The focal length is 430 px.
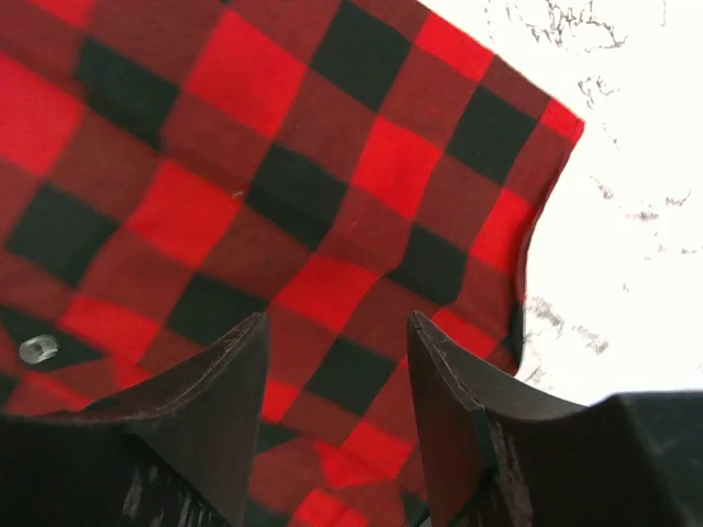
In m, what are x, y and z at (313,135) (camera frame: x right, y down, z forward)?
(-0.019, -0.061, 0.201)

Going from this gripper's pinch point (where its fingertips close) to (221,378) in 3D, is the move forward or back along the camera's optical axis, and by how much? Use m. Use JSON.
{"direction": "back", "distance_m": 0.054}

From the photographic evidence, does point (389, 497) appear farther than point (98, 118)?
Yes

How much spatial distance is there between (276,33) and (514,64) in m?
0.122

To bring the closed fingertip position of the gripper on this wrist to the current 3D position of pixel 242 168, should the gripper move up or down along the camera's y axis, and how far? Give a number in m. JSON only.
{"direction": "up", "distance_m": 0.063}

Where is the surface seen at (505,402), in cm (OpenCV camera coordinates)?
(2.5, 2.3, 7.2)

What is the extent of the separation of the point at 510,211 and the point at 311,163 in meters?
0.111

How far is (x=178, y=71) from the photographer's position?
0.557 feet

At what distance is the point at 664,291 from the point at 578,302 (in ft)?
0.206

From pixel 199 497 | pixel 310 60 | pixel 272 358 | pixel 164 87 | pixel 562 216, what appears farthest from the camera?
pixel 562 216

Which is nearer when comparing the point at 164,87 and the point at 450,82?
the point at 164,87

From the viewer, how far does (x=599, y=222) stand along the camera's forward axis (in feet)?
0.822

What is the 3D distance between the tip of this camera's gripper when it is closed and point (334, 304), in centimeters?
7.5

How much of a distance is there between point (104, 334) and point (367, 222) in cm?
13.8

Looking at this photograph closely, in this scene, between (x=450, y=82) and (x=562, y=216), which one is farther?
(x=562, y=216)

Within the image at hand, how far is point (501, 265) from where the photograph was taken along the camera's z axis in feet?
0.783

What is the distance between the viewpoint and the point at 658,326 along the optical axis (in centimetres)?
27.6

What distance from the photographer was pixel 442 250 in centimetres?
22.9

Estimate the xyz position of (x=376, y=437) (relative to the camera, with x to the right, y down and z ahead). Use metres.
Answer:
(0.012, 0.098, 0.245)

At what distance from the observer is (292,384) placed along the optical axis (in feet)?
0.751

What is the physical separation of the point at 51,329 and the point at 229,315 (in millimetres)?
80

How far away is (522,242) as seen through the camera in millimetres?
239

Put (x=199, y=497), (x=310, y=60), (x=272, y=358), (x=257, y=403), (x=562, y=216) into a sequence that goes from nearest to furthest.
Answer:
(x=199, y=497), (x=257, y=403), (x=310, y=60), (x=272, y=358), (x=562, y=216)

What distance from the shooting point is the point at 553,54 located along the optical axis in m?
0.224

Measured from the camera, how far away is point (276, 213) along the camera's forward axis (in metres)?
0.203

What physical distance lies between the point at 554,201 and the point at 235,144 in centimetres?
17.4

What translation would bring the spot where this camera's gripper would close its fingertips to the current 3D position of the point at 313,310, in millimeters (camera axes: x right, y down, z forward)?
(-15, 3, 74)
